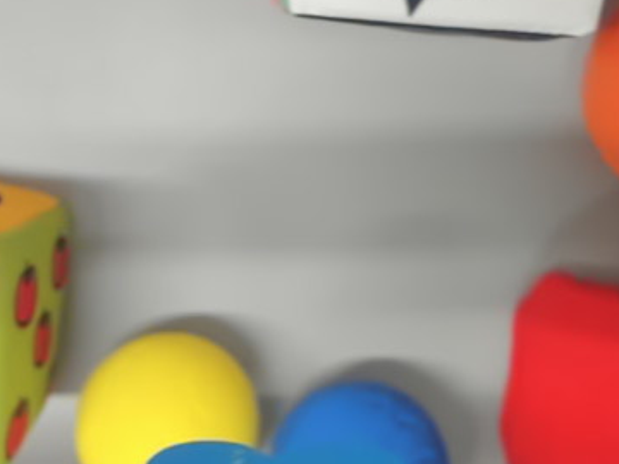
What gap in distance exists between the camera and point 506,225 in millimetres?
310

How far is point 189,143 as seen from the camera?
0.302 m

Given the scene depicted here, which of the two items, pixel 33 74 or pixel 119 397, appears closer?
pixel 119 397

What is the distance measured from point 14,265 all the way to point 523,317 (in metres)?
0.172

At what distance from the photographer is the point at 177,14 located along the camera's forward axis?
29.3 cm

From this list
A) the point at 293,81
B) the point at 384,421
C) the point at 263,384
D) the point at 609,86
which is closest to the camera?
the point at 609,86

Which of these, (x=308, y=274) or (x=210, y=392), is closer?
(x=210, y=392)

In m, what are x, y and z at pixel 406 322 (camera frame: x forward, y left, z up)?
(0.317, -0.035, -0.033)

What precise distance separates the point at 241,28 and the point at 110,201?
7.5 cm

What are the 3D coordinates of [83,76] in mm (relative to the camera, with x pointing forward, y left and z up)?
(297, 76, 52)

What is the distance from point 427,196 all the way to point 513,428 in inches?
3.54

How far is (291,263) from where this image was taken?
311mm

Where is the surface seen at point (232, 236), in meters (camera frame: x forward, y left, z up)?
(0.309, 0.027, -0.002)

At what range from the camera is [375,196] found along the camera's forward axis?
1.007ft

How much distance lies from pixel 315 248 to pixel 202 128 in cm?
5.8

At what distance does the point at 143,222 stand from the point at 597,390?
165 mm

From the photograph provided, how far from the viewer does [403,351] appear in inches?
12.57

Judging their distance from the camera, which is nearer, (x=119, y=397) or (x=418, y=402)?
(x=119, y=397)

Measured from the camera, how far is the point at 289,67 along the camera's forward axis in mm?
297

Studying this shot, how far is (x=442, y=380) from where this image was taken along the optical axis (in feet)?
1.056

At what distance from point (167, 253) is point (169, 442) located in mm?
74

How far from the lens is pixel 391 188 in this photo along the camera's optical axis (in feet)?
1.005

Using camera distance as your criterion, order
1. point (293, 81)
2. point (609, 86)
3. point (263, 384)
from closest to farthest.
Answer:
1. point (609, 86)
2. point (293, 81)
3. point (263, 384)
